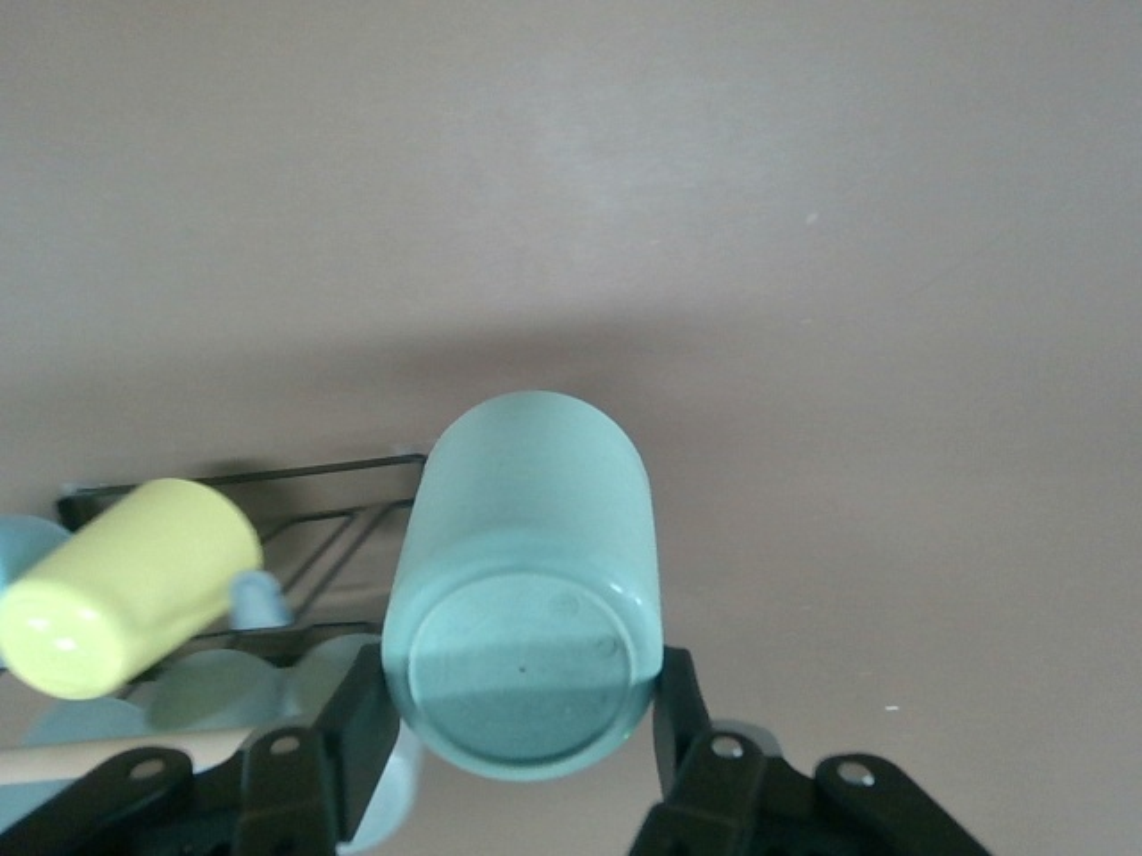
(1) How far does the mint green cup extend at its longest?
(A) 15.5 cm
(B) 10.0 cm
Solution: B
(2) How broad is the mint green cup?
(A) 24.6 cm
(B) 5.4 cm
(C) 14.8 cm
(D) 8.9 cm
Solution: B
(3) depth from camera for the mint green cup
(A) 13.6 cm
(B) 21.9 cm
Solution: A
